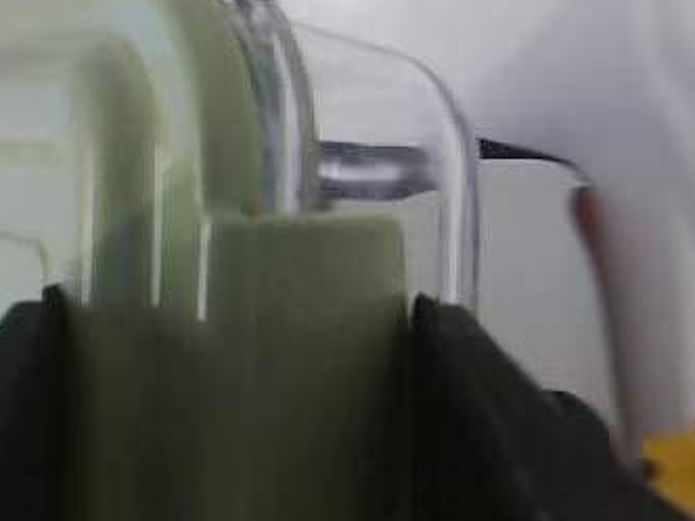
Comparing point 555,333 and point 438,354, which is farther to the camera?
point 555,333

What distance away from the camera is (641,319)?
421 mm

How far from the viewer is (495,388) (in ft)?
0.32

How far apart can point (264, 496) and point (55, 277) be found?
0.03m

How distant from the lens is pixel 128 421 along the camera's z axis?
0.333ft

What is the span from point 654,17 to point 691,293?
0.11 metres

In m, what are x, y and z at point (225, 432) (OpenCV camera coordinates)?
(-0.011, 0.016, 0.095)

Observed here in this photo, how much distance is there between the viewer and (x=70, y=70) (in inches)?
4.25

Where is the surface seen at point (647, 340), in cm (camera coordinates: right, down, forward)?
(11.5, 3.0, 41.9)

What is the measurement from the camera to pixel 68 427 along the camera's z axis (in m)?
0.11

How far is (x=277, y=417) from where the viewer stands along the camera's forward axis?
9.7 cm

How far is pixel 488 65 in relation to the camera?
49.9cm

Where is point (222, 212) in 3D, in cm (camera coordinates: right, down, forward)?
(-1.2, -0.4, 9.5)

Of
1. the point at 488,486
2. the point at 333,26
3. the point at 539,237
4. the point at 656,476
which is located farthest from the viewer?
the point at 333,26

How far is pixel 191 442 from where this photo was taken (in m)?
0.10

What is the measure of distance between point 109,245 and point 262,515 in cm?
3.0

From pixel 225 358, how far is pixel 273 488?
13 mm

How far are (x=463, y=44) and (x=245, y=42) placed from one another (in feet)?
1.39

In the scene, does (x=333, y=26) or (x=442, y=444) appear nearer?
(x=442, y=444)

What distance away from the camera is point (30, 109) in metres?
0.12

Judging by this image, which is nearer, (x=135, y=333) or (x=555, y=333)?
(x=135, y=333)

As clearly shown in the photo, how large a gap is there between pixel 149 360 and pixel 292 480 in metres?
0.02

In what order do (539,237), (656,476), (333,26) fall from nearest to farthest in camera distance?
1. (656,476)
2. (539,237)
3. (333,26)
